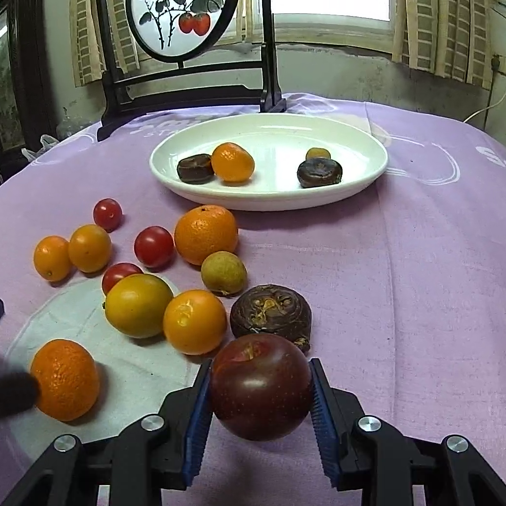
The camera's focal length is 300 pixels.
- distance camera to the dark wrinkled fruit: 15 centimeters.
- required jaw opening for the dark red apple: 3 centimeters.
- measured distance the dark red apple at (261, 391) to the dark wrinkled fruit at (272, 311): 7 centimeters.
